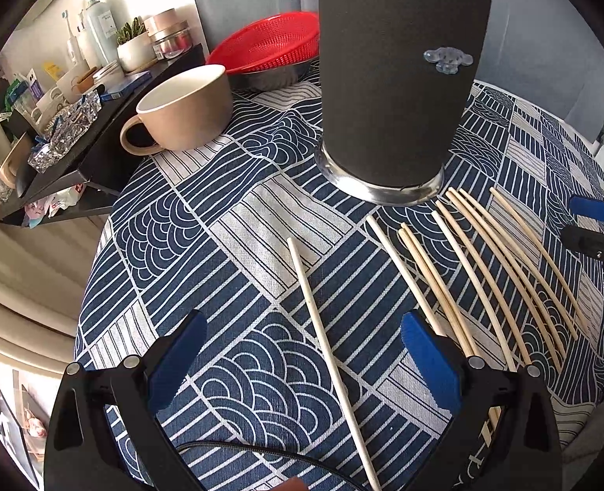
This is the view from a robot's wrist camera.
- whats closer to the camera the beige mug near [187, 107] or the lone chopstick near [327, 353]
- The lone chopstick is nearer.
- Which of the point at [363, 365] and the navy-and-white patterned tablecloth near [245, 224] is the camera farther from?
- The navy-and-white patterned tablecloth near [245, 224].
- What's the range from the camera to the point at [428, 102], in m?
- 0.10 m.
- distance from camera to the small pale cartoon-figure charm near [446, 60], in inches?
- Looks like 3 in.
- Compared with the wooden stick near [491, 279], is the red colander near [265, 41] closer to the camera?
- no
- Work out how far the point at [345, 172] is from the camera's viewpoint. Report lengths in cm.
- Estimated at 17 cm.
